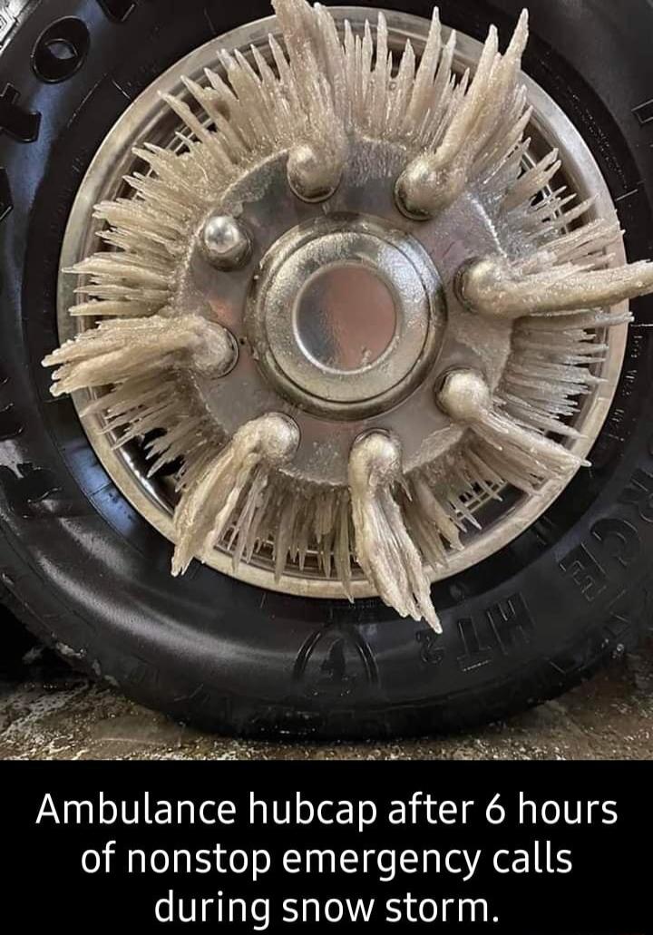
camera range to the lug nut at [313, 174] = 72.9 centimeters
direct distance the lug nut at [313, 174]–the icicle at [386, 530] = 20.1 centimeters
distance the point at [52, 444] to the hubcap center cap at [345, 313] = 22.7 centimeters
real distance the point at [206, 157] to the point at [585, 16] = 24.8 centimeters
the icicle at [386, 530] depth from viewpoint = 73.3 centimeters
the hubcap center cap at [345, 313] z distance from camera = 74.2 centimeters
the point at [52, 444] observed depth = 84.7 centimeters
